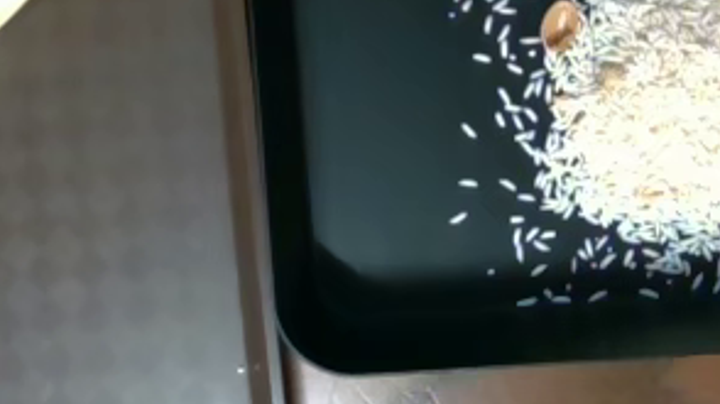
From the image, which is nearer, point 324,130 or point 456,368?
point 456,368

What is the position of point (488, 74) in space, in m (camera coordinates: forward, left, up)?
(0.285, -0.046, 0.046)

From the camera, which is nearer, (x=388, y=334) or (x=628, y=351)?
(x=628, y=351)

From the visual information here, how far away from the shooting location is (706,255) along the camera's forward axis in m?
0.29

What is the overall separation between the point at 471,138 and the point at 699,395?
0.415 ft

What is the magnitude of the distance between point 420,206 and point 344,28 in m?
0.07

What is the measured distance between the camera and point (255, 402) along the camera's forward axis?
0.30 meters

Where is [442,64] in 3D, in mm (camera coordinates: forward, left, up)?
(286, -30, 50)

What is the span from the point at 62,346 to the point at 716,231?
0.24 m

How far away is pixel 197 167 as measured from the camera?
295 millimetres

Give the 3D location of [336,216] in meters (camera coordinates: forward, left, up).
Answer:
(0.293, 0.009, -0.005)

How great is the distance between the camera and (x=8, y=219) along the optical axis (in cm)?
30.0

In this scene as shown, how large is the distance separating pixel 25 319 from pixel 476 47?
7.77 inches

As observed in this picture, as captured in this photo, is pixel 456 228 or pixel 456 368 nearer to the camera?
pixel 456 368

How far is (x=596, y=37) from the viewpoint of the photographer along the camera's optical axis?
28.1cm

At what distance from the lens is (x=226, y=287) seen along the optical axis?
299mm

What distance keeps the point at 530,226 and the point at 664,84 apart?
0.226 ft

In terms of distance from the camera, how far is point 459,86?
0.940 ft

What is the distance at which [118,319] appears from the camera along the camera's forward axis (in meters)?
0.30

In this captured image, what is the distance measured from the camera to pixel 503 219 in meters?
0.29

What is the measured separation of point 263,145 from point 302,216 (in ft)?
0.13
